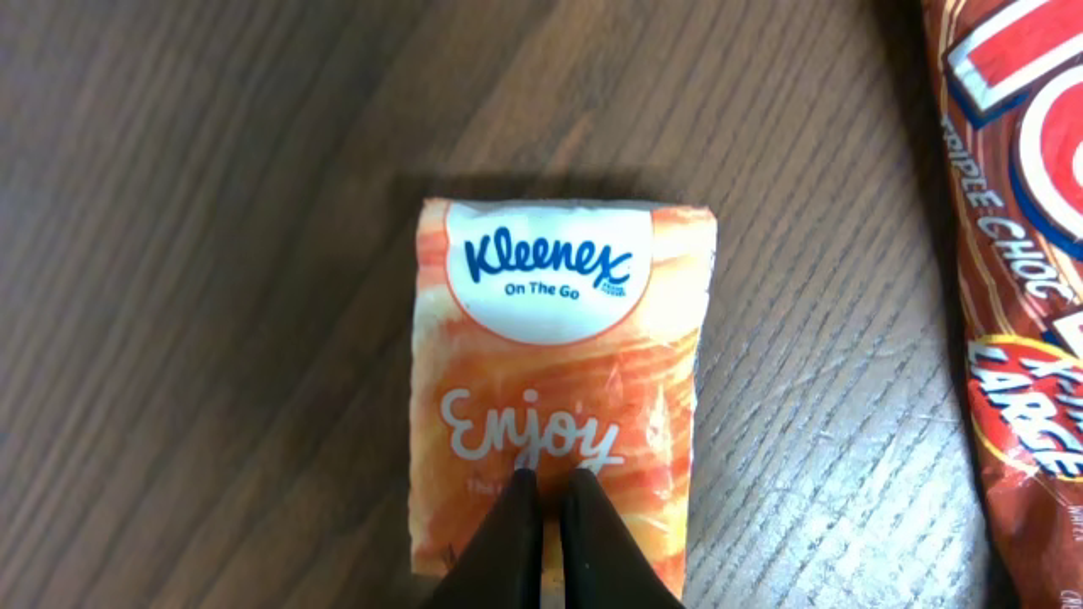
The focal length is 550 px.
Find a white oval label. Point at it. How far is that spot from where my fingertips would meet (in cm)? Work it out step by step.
Where the fingertips would meet: at (540, 499), depth ≈ 9.5 cm
White oval label: at (547, 263), depth ≈ 9.1 cm
Forward = object depth - fingertip depth = 9.1 - 9.5 = -0.4 cm
Right of the fingertips ≈ 0.1 cm
Down from the fingertips ≈ -4.1 cm
Distance = sqrt(forward^2 + right^2 + down^2) = sqrt((-0.4)^2 + 0.1^2 + (-4.1)^2) = 4.1 cm
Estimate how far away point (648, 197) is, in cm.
11.9
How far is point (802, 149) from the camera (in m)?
0.11
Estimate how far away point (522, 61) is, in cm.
12.3
